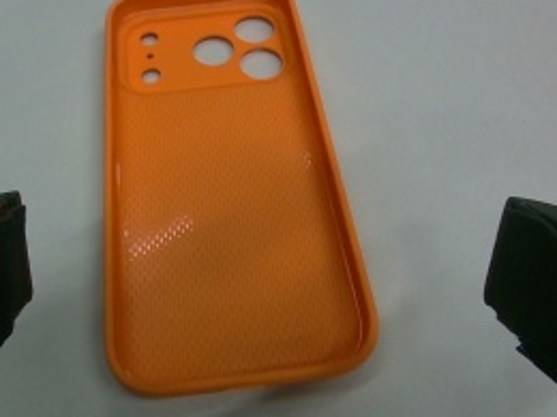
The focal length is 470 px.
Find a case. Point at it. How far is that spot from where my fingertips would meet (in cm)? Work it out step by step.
Where the fingertips would meet: pixel (257, 222), depth ≈ 11.2 cm
Case: pixel (232, 219), depth ≈ 15.0 cm
Forward = object depth - fingertip depth = 15.0 - 11.2 = 3.8 cm
Right of the fingertips ≈ -0.4 cm
Down from the fingertips ≈ 0.1 cm
Straight-line distance = sqrt(forward^2 + right^2 + down^2) = sqrt(3.8^2 + (-0.4)^2 + 0.1^2) = 3.8 cm
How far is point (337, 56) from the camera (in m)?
0.18
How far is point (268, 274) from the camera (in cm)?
14.1
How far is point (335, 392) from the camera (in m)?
0.12
